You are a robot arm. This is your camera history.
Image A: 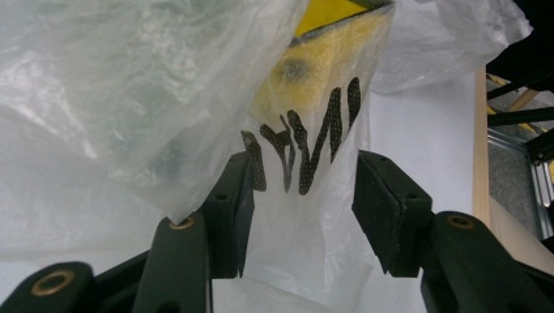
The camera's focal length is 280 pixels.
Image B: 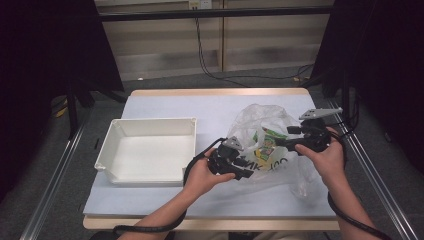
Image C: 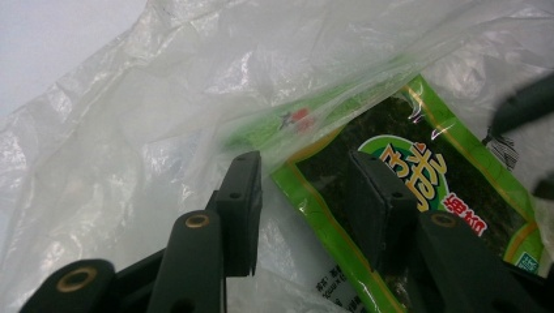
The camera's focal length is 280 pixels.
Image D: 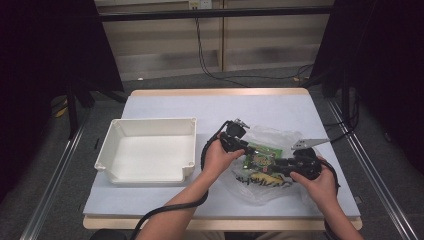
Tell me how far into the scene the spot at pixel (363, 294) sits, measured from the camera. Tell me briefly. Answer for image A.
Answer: Looks like 15.2 cm.
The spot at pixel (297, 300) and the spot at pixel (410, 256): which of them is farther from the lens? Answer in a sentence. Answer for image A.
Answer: I'd go with the spot at pixel (297, 300).
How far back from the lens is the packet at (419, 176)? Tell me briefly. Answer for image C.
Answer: Roughly 11.3 cm.
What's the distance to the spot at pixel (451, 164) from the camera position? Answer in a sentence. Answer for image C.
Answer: It's about 12.0 cm away.
